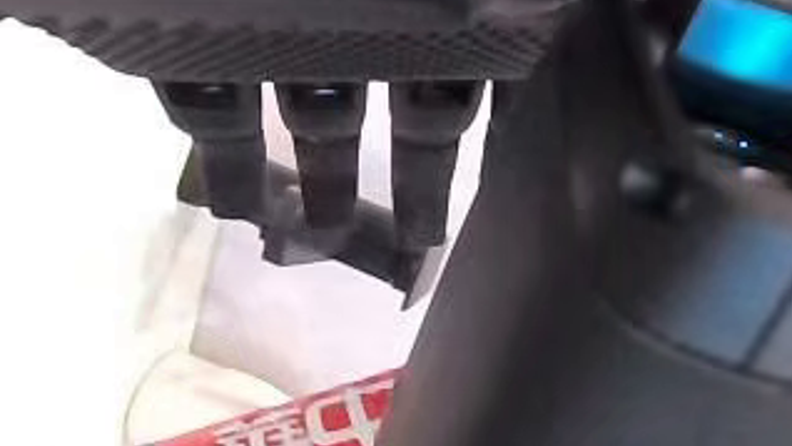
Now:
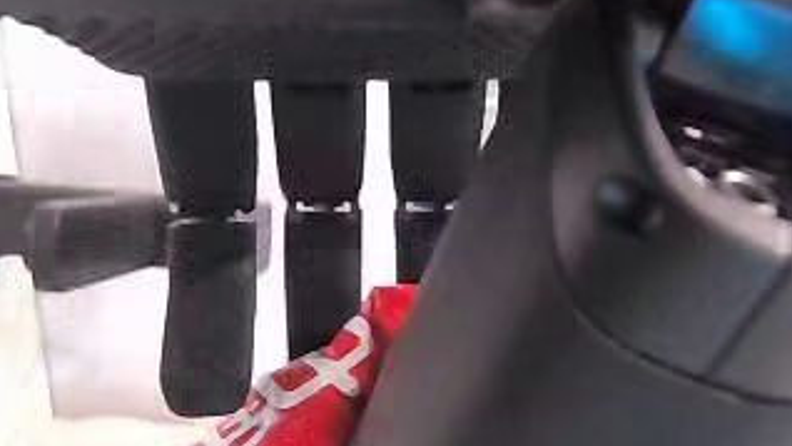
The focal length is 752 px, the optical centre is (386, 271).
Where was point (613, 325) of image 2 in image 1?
moved
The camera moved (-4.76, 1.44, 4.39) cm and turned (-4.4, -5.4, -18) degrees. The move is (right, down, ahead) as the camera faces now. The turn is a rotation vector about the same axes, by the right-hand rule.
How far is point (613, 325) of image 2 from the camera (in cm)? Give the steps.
Same point in image 1: it moved, so can't triangulate
Estimated depth ~ 15.5 cm
